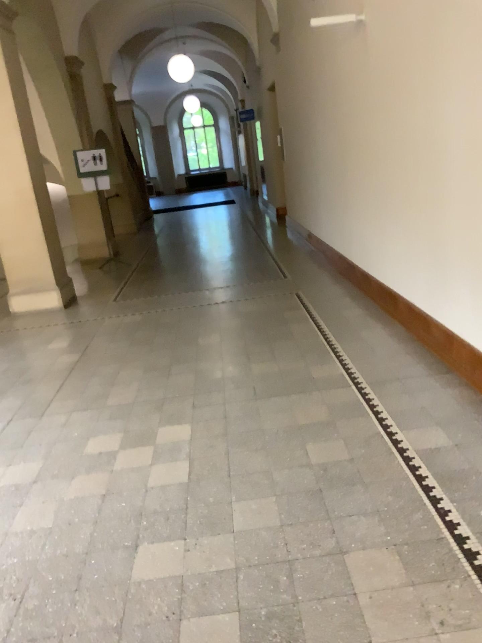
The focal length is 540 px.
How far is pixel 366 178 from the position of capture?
479 centimetres

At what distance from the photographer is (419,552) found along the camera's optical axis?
1.97m

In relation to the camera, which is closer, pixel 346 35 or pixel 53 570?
pixel 53 570

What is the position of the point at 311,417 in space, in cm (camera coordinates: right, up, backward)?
(40, -58, -304)

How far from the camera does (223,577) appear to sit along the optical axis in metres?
1.96

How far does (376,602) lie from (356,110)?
13.8 ft

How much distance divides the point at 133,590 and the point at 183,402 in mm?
1546

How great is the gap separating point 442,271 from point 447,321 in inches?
12.6

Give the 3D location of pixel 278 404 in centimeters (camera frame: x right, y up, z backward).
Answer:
(23, -54, -324)

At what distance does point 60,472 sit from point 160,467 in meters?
0.54

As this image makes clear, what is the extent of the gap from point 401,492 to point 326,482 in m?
0.33

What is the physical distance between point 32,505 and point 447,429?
2050mm

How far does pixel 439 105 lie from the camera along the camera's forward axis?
3162mm

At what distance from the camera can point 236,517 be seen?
228cm

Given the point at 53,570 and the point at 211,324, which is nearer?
the point at 53,570

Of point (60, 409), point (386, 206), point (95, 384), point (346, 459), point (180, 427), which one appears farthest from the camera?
point (386, 206)

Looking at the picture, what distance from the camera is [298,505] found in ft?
7.56

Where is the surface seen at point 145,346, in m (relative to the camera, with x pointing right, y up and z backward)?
(-0.79, -0.27, -4.55)

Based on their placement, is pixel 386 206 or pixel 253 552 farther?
pixel 386 206

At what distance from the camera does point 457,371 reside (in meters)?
3.25

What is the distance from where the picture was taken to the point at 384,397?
3.14m

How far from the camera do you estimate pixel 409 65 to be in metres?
3.53

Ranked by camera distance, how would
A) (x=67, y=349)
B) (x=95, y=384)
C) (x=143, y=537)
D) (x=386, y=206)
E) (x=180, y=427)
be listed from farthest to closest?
(x=67, y=349), (x=386, y=206), (x=95, y=384), (x=180, y=427), (x=143, y=537)
